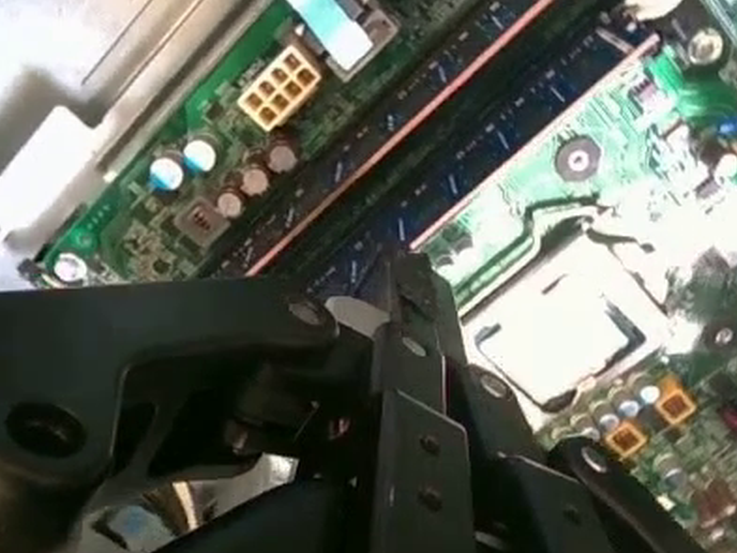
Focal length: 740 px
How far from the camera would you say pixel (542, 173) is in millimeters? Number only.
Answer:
196
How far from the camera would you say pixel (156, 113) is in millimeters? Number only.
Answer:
196
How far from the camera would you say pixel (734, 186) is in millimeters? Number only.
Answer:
199
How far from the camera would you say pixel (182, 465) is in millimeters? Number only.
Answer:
101
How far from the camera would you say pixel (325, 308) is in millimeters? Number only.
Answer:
117
